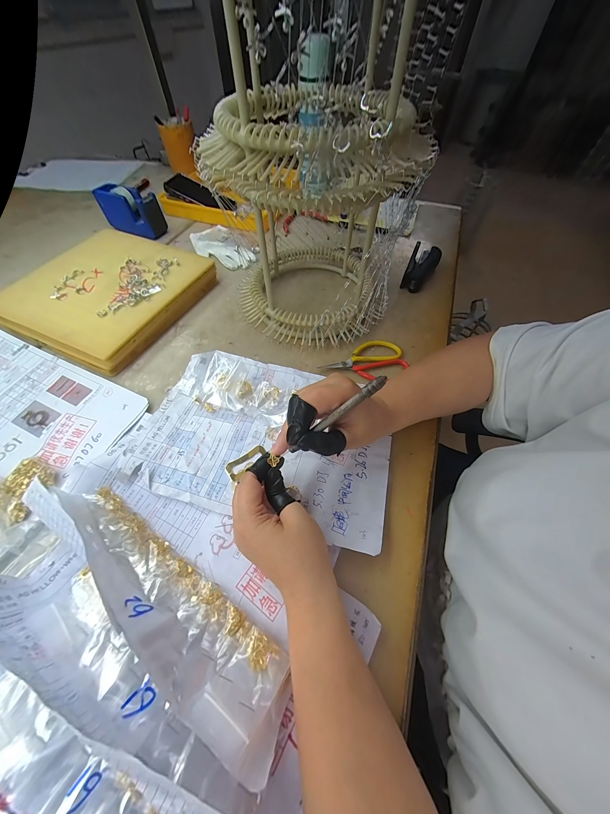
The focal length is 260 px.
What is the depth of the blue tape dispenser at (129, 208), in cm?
55.8
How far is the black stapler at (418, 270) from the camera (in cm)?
48.7
